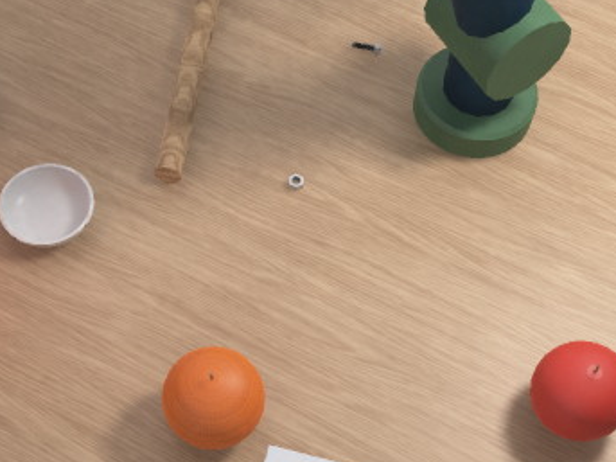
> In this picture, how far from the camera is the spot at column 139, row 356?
About 89.4 centimeters
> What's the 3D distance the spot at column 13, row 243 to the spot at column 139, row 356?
About 15.9 centimeters
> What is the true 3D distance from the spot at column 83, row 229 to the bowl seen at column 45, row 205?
About 5.2 centimeters
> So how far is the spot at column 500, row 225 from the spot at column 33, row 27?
About 49.0 centimeters
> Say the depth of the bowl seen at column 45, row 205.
About 96.3 centimeters
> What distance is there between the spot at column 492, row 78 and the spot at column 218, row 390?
About 34.5 centimeters
